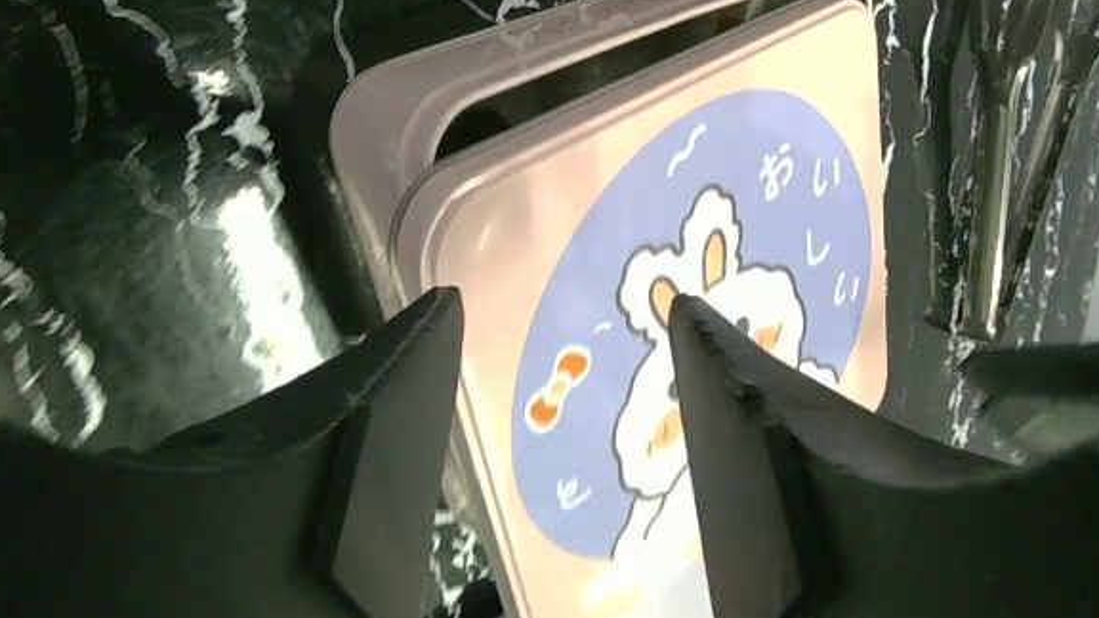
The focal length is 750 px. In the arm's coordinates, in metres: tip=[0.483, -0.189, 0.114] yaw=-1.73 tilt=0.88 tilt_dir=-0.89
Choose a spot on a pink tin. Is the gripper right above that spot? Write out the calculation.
Pink tin: pixel (373, 151)
Spot straight below the gripper: (486, 268)
Error right in the image ≈ -0.012 m
Error up in the image ≈ 0.023 m
Image right, in the arm's axes = (cos(yaw), sin(yaw)) = (cos(-1.73), sin(-1.73)) = (-0.159, -0.987)
Image up, in the arm's axes = (-sin(yaw), cos(yaw)) = (0.987, -0.159)
Move = error right · image right + error up · image up = -0.012 · (-0.159, -0.987) + 0.023 · (0.987, -0.159) = (0.025, 0.008) m
Target = tip + move = (0.483, -0.189) + (0.025, 0.008) = (0.508, -0.181) m
Distance to move = √(0.025² + 0.008²) = 0.026 m
Lined up (within 0.02 m)? 0.026 ≥ 0.02, so no
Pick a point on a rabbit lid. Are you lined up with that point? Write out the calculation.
Rabbit lid: pixel (725, 205)
Spot straight below the gripper: (486, 268)
Error right in the image ≈ 0.086 m
Error up in the image ≈ 0.002 m
Image right, in the arm's axes = (cos(yaw), sin(yaw)) = (cos(-1.73), sin(-1.73)) = (-0.159, -0.987)
Image up, in the arm's axes = (-sin(yaw), cos(yaw)) = (0.987, -0.159)
Move = error right · image right + error up · image up = 0.086 · (-0.159, -0.987) + 0.002 · (0.987, -0.159) = (-0.012, -0.085) m
Target = tip + move = (0.483, -0.189) + (-0.012, -0.085) = (0.471, -0.274) m
Distance to move = √((-0.012)² + (-0.085)²) = 0.086 m
Lined up (within 0.02 m)? 0.086 ≥ 0.02, so no
